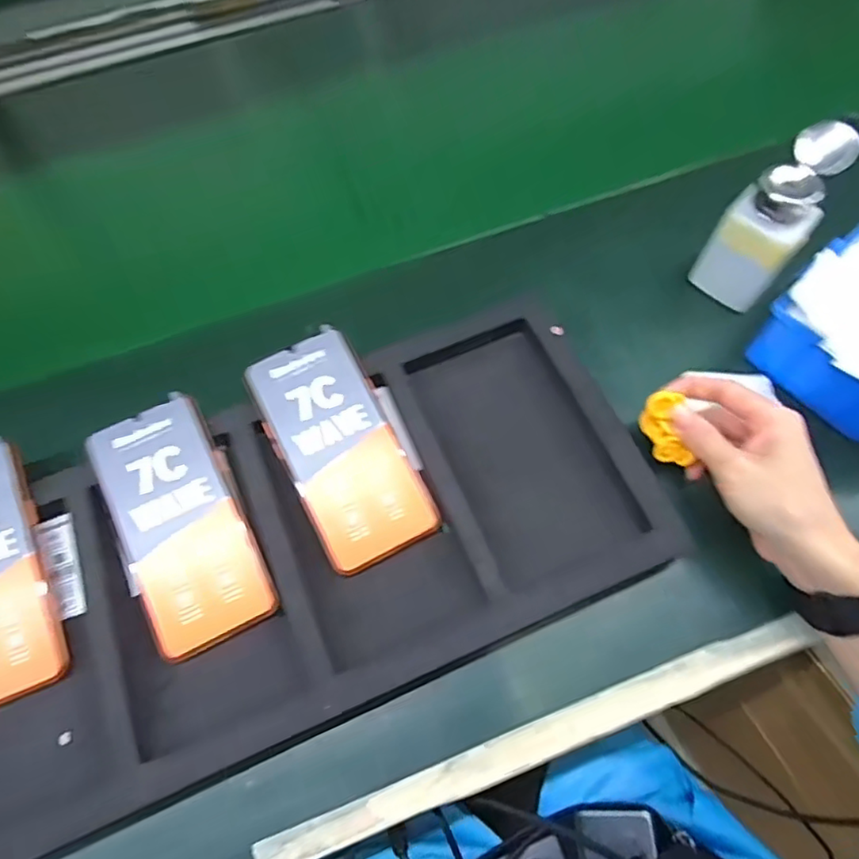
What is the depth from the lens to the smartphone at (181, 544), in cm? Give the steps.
Edges: (137, 416), (222, 641)
True size across the view ≈ 15.9 cm
Size in the image = sqrt((222 - 137)^2 + (641 - 416)^2) = 241 px
Focal length ≈ 600 px
Depth = focal length * true size / size in the image = 600 * 15.9 / 241 = 39.6 cm
